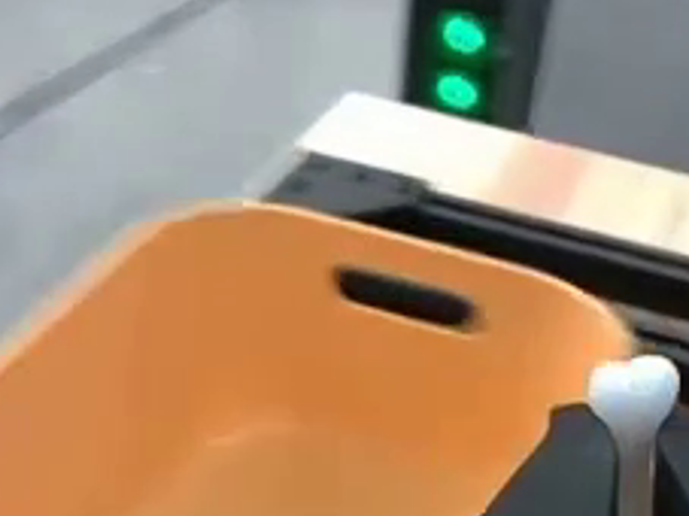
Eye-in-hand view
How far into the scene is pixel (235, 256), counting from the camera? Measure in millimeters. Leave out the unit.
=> 307
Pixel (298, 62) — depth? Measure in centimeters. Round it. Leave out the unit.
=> 270
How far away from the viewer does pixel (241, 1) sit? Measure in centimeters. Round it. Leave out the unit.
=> 302
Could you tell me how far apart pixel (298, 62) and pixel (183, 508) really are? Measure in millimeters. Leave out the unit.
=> 2470
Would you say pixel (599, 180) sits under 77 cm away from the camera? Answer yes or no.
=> Yes
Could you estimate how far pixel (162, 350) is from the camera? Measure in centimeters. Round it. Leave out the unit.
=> 30
